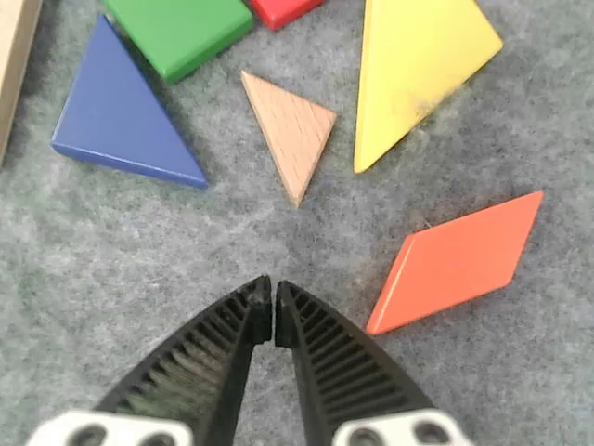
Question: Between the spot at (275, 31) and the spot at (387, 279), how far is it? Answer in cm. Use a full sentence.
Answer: The direct distance between the spot at (387, 279) and the spot at (275, 31) works out to 9.1 centimeters.

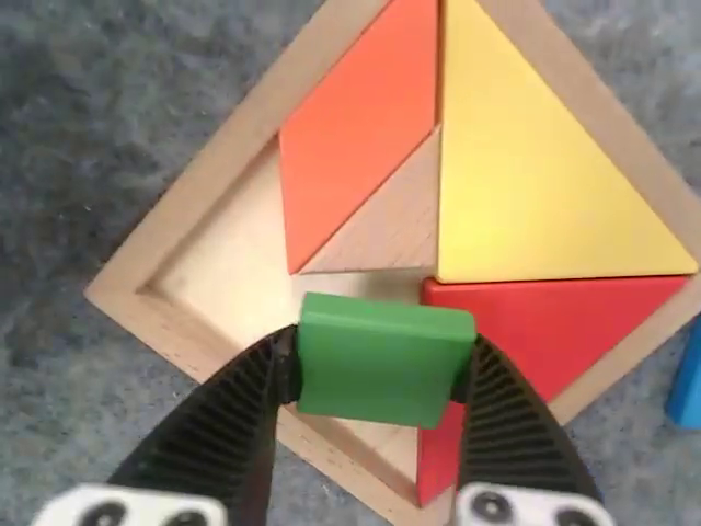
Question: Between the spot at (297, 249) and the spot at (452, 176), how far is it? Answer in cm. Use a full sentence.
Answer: The direct distance between the spot at (452, 176) and the spot at (297, 249) works out to 4.1 centimeters.

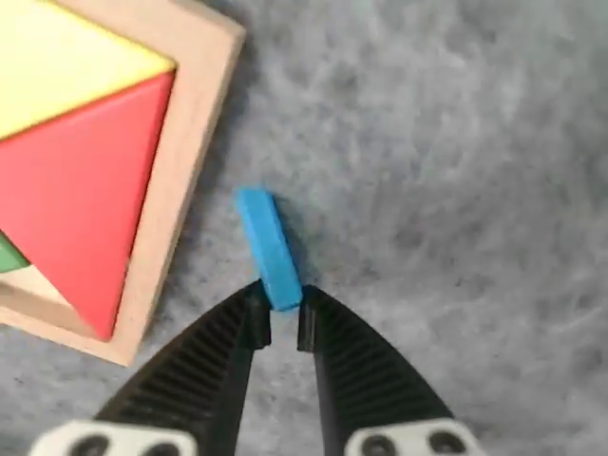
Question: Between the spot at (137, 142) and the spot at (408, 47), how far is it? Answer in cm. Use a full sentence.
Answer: The direct distance between the spot at (408, 47) and the spot at (137, 142) works out to 6.2 centimeters.

